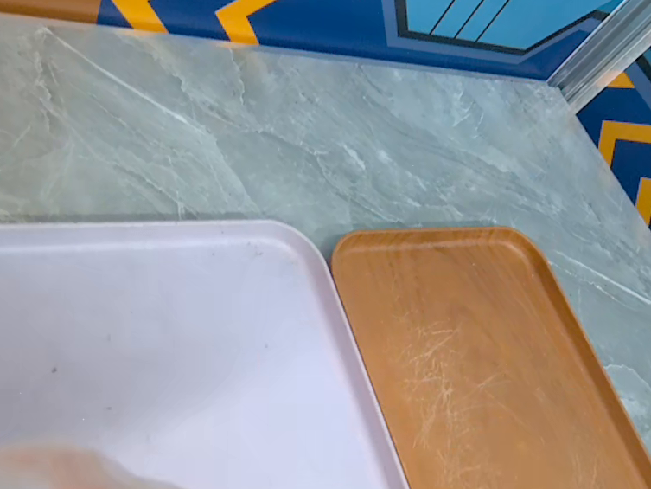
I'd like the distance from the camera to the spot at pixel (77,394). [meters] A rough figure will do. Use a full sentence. From the viewpoint of this photo, the spot at pixel (77,394) is 0.26 m away.
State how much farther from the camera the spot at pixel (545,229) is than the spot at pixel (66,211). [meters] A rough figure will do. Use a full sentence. The depth offset of the spot at pixel (545,229) relative to the spot at pixel (66,211) is 0.23 m.
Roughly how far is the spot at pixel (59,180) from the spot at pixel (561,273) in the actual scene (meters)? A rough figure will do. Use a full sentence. A straight line from the spot at pixel (59,180) to the spot at pixel (561,273) would be 0.41 m long.
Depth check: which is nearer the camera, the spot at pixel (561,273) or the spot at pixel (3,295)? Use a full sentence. Of the two, the spot at pixel (561,273) and the spot at pixel (3,295), the one nearest the camera is the spot at pixel (3,295).
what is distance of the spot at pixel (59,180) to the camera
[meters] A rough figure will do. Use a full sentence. As far as I can tell, the spot at pixel (59,180) is 0.32 m from the camera.
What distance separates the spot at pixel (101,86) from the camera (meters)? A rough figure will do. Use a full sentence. The spot at pixel (101,86) has a depth from the camera of 0.36 m.
